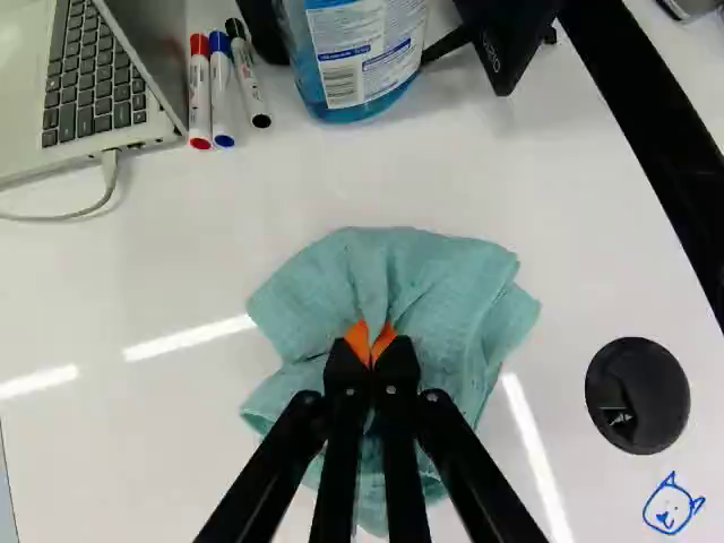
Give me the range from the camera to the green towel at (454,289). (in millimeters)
194 millimeters
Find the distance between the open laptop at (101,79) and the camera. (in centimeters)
24.8 centimeters
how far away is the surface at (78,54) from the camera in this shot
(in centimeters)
25.5 centimeters
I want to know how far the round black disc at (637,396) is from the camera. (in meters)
0.210 meters
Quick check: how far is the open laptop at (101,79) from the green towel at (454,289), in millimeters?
377 millimeters
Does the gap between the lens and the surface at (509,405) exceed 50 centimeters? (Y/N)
N
